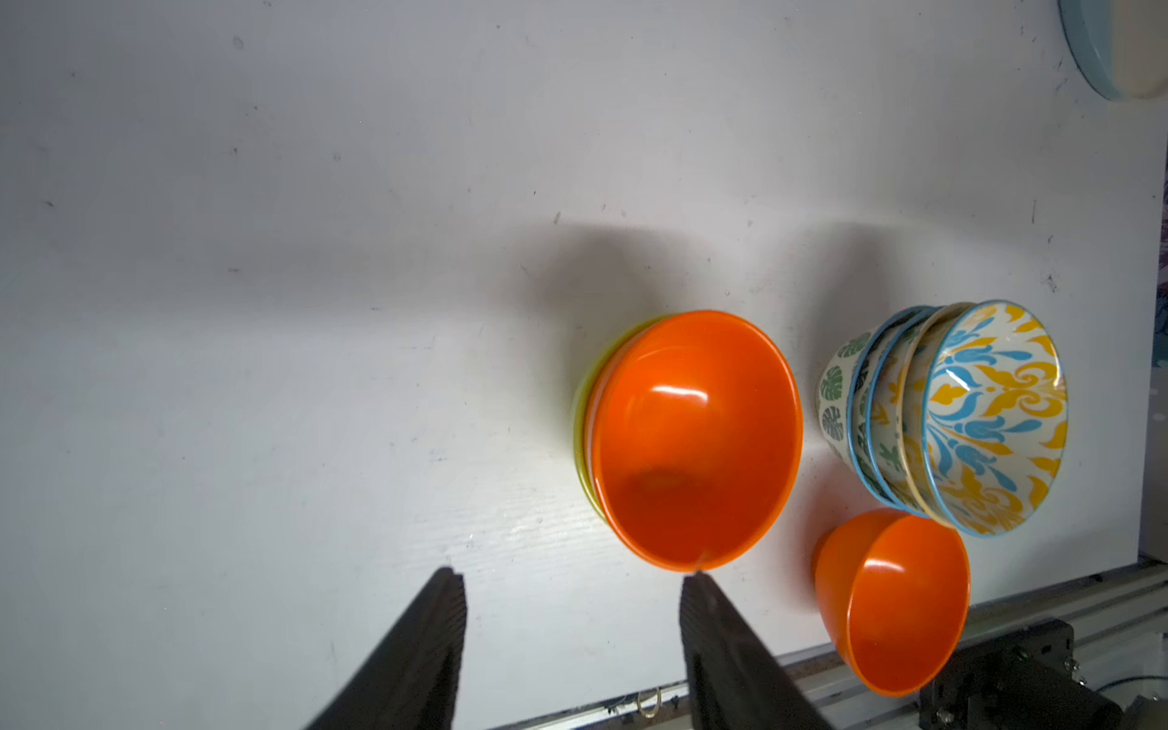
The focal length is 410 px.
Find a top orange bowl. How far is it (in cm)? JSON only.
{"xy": [695, 419], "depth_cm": 23.5}
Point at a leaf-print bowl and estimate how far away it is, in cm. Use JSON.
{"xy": [995, 389], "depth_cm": 25.6}
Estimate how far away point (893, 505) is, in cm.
25.7
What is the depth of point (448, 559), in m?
0.23
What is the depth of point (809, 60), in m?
0.29
